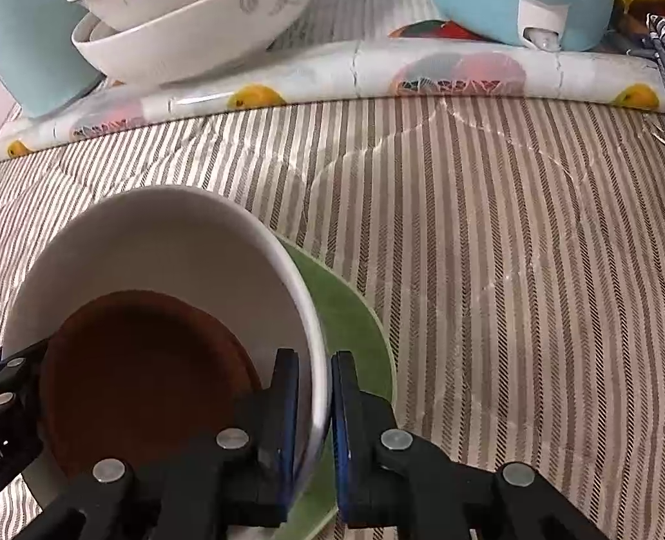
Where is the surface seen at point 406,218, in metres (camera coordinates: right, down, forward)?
(0.036, -0.025, 0.191)

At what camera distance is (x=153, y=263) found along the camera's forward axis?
13.8 cm

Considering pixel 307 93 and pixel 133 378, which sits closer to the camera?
pixel 133 378

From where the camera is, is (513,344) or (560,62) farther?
(560,62)

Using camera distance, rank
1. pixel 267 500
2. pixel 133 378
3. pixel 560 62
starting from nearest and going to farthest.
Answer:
pixel 267 500, pixel 133 378, pixel 560 62

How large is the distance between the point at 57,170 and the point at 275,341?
272mm

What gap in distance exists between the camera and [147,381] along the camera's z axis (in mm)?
117

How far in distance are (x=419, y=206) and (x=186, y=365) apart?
132 mm

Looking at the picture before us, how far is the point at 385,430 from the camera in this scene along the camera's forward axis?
8.5cm

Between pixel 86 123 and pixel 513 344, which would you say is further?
pixel 86 123

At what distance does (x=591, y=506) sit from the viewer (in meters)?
0.121

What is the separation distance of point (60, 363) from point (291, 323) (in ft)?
0.260

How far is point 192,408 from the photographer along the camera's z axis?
114 millimetres

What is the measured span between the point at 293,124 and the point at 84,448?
0.660ft

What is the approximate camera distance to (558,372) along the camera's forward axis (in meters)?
0.148

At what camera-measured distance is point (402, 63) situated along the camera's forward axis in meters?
0.202

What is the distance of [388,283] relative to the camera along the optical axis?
0.179 meters

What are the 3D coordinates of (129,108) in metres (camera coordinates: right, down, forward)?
(-0.145, -0.115, 0.240)

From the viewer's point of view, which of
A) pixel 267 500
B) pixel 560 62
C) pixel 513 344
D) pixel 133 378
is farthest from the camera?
pixel 560 62

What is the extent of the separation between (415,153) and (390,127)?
0.077 ft

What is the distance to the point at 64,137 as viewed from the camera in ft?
0.849

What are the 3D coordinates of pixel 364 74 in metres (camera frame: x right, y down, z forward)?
(0.019, -0.112, 0.208)

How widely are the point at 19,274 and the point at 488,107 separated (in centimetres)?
34.0
